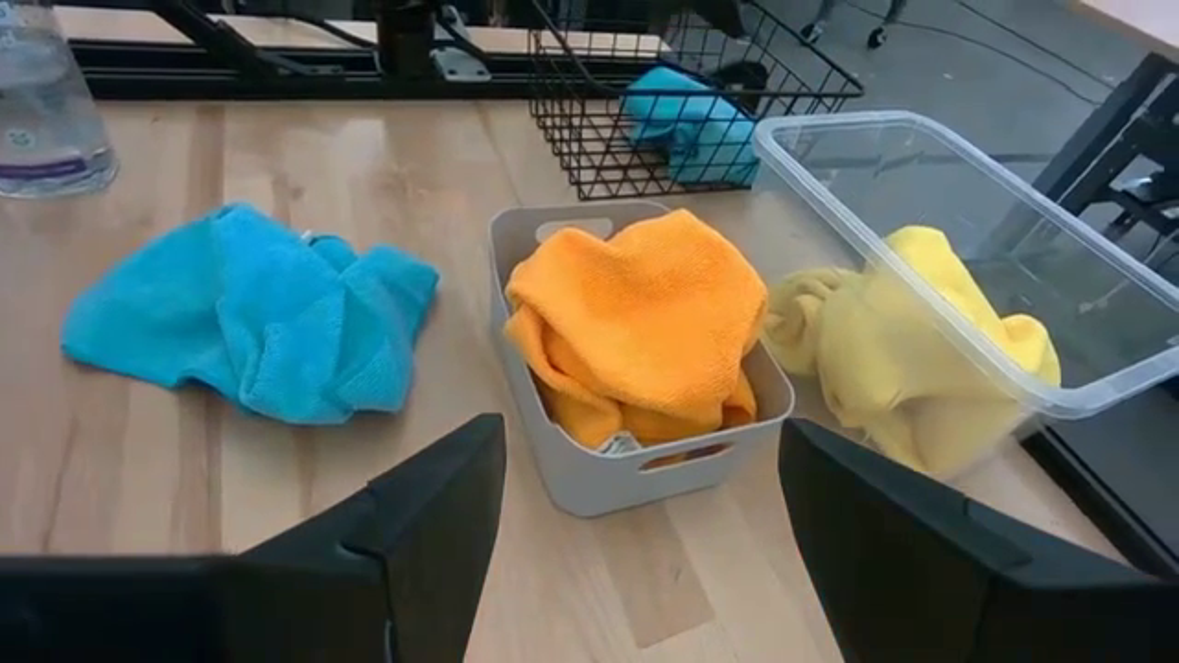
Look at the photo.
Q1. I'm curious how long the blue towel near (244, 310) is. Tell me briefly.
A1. It's 19.7 cm long.

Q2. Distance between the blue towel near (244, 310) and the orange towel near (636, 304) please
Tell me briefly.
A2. Approximately 22.0 cm.

